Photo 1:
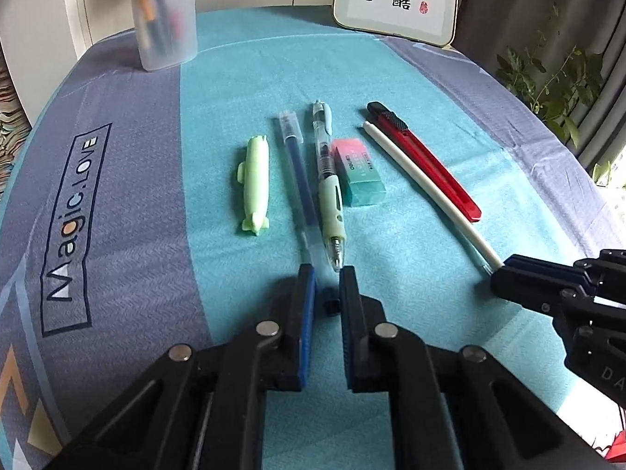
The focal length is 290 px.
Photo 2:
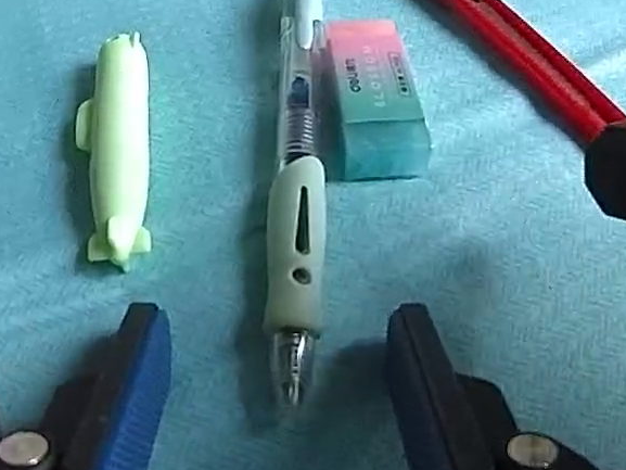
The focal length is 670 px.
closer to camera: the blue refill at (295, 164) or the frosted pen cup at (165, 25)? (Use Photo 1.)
Of the frosted pen cup at (165, 25) and the blue refill at (295, 164), the one nearer the lens is the blue refill.

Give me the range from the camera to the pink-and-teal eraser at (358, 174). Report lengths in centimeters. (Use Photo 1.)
The range from the camera to the pink-and-teal eraser at (358, 174) is 16 cm.

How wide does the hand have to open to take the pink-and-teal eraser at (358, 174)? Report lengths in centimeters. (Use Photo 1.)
From the image, the width of the pink-and-teal eraser at (358, 174) is estimated at 2 cm.

